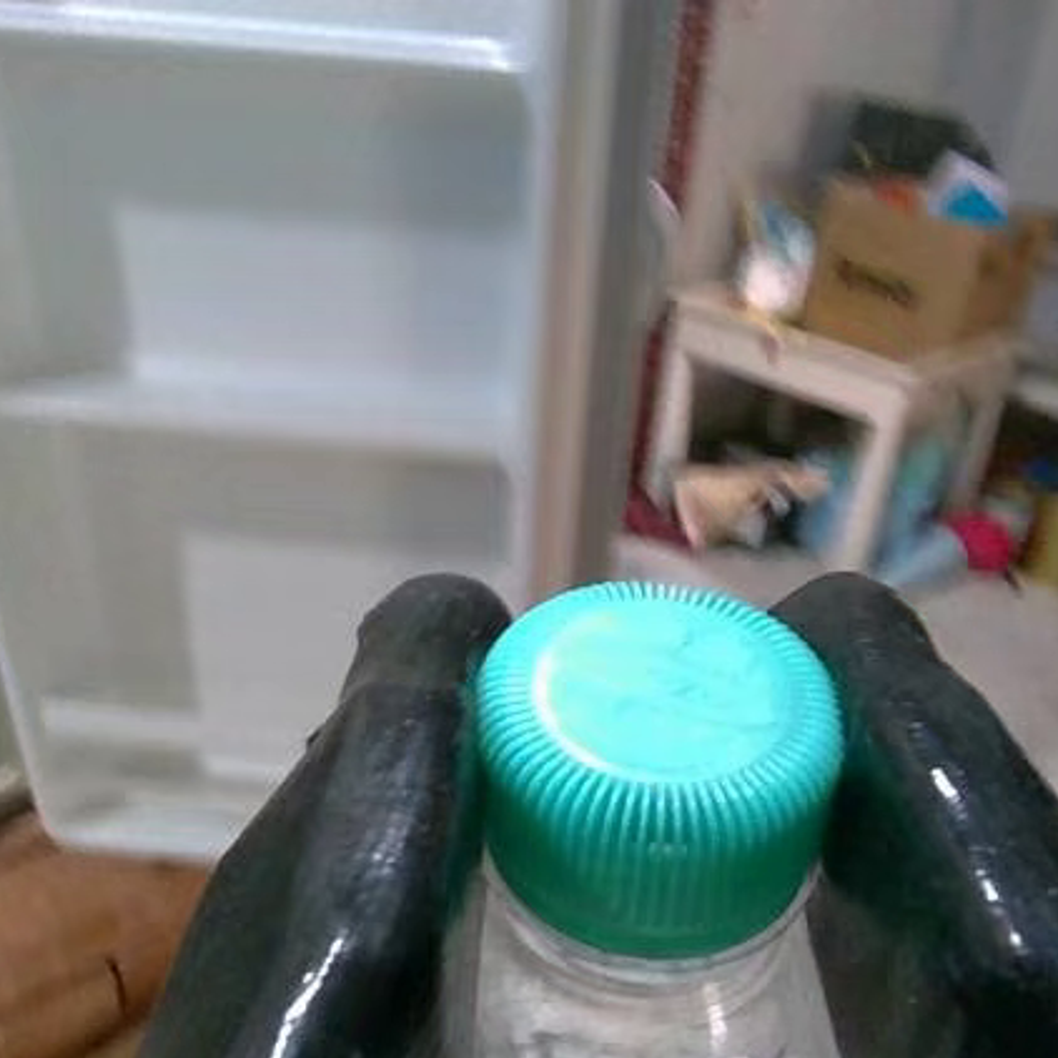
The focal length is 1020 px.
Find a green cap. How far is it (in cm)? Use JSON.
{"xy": [658, 725], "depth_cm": 7.5}
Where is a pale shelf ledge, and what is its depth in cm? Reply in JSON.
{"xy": [324, 414], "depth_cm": 60.0}
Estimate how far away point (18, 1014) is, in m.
0.810
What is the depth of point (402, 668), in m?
0.078
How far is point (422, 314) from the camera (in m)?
0.608
